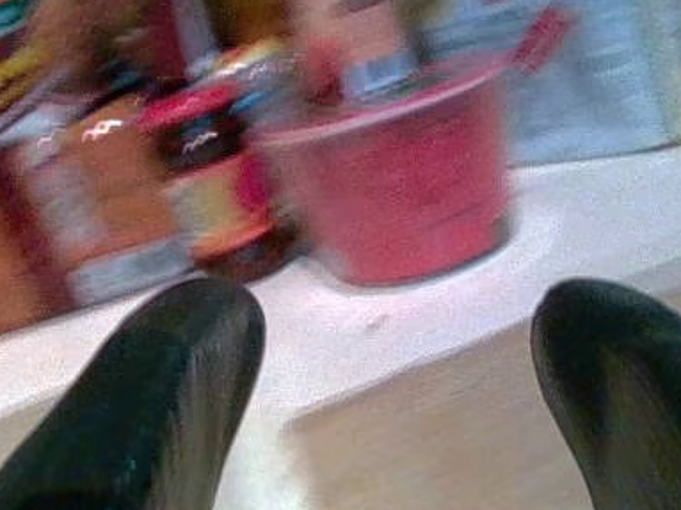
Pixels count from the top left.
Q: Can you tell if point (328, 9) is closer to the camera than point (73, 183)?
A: Yes.
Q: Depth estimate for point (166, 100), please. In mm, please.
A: About 392 mm.
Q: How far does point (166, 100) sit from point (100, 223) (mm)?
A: About 81 mm.
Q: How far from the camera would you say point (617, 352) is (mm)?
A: About 79 mm.
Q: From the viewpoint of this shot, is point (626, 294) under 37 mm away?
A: No.
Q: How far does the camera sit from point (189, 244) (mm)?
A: About 397 mm.
